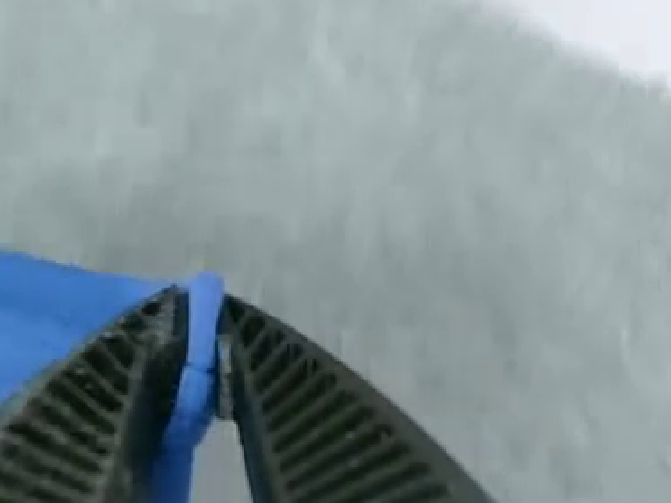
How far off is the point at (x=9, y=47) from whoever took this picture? 0.282 m
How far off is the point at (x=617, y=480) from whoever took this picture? 0.353 m
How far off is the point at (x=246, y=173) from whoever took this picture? 0.310 m
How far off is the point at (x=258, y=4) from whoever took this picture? 0.327 m
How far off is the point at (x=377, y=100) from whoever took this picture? 0.342 m
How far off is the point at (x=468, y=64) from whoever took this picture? 0.365 m
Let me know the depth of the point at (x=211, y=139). 0.307 m
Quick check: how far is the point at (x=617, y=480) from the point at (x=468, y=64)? 0.185 m
